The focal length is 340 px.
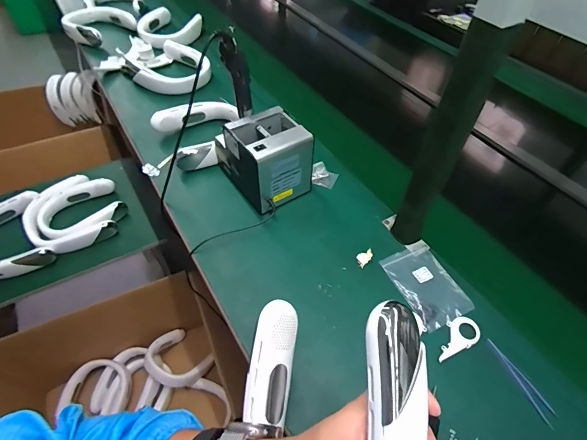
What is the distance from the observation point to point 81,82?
1604mm

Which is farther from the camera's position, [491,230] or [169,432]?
[491,230]

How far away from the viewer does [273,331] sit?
0.386 m

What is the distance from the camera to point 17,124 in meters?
1.586

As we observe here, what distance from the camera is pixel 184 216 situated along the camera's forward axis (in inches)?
29.82

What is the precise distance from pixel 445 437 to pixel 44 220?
1.075 metres

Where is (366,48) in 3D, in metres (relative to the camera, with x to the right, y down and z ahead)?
(0.541, -1.267, 2.487)

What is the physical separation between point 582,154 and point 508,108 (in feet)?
0.997

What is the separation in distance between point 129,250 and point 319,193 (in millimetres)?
604

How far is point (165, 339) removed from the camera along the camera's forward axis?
3.980 feet

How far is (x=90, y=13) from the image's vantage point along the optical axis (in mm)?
1246

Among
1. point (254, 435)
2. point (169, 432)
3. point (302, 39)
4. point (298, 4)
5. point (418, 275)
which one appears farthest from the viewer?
point (302, 39)

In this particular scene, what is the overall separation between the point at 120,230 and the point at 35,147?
2.540ft

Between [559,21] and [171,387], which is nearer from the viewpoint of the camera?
[559,21]

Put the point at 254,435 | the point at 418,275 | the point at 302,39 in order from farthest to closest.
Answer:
1. the point at 302,39
2. the point at 418,275
3. the point at 254,435

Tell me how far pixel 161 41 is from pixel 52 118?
2.942 ft

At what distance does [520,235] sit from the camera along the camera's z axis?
116.7cm

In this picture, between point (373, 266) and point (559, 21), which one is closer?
point (559, 21)

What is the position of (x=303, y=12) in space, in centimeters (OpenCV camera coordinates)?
(7.5, -145.6, 240.2)

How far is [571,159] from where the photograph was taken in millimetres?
1176

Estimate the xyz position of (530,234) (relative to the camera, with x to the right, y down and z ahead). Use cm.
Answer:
(83.2, 5.2, 114.7)

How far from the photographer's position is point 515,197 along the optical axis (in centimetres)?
117.7

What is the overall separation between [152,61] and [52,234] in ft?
1.907
